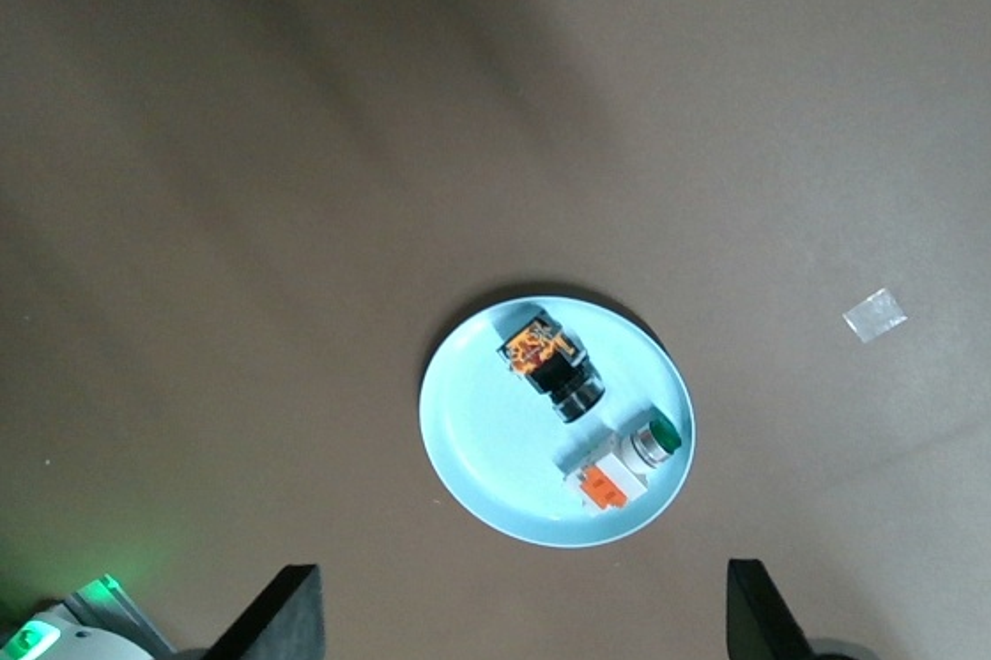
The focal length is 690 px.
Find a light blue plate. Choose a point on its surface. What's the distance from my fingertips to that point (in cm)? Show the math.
Where the fingertips would meet: pixel (529, 576), depth ~ 16.4 cm
Light blue plate: pixel (501, 450), depth ~ 48.0 cm
Forward = object depth - fingertip depth = 48.0 - 16.4 = 31.6 cm
Right of the fingertips ~ -3.9 cm
Down from the fingertips ~ 3.1 cm
Distance = sqrt(forward**2 + right**2 + down**2) = sqrt(31.6**2 + (-3.9)**2 + 3.1**2) = 32.0 cm
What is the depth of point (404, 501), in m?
0.511
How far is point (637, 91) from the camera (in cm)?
39.1
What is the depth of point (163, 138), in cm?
44.4
